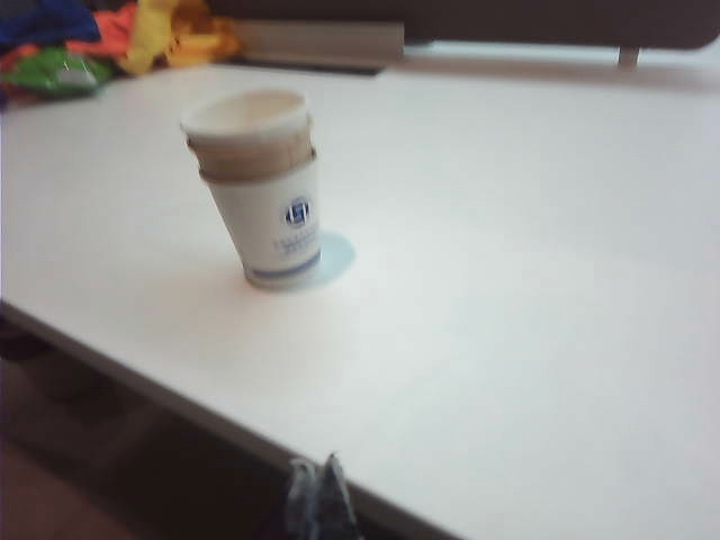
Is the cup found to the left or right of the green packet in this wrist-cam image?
right

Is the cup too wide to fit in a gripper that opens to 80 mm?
no

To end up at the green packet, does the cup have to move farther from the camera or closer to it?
farther

